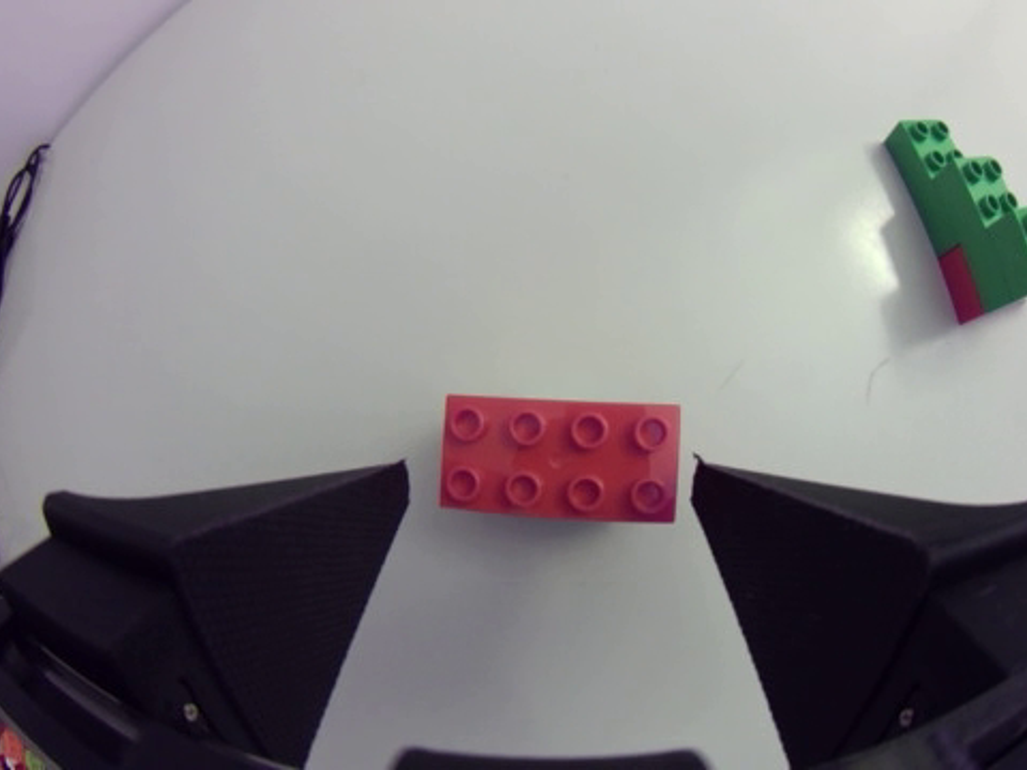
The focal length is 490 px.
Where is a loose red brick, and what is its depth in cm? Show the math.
Location: (559, 454)
Endpoints: (442, 453), (677, 465)
Span in the image = √((677 − 442)² + (465 − 453)²) = 235 px
Physical span ≈ 6.3 cm
Distance from the camera = focal length × physical span ÷ span in the image = 490 × 6.3 ÷ 235 = 13.1 cm
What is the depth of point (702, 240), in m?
0.180
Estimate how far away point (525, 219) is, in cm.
19.1
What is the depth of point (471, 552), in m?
0.168
